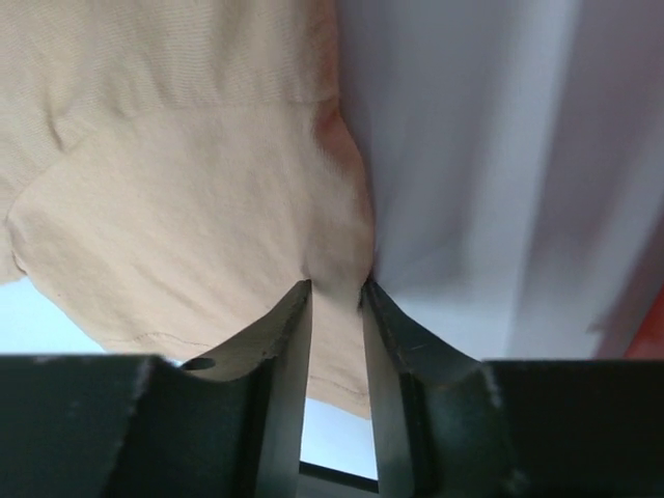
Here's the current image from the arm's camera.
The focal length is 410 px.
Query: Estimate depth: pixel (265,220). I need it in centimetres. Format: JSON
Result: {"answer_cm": 14.0}
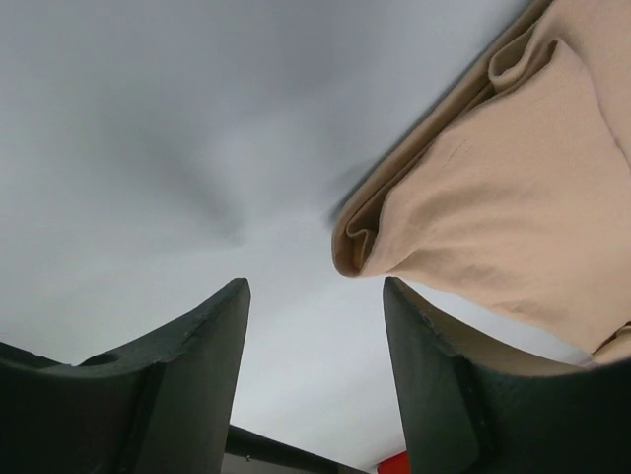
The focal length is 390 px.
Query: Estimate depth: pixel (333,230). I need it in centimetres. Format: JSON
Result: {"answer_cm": 15.6}
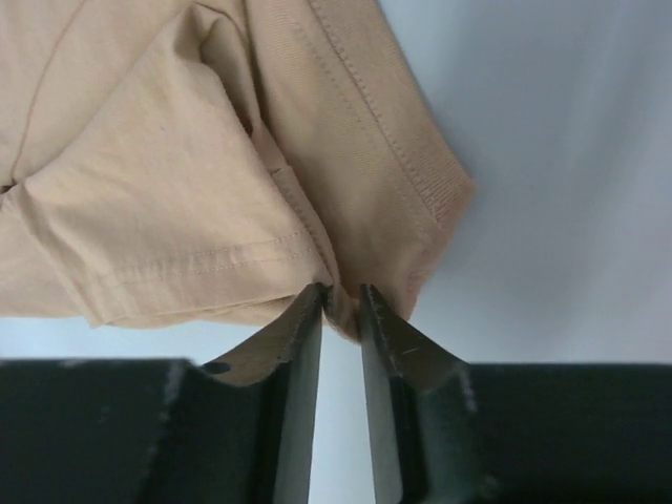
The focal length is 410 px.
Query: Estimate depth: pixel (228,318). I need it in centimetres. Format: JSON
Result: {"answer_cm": 19.0}
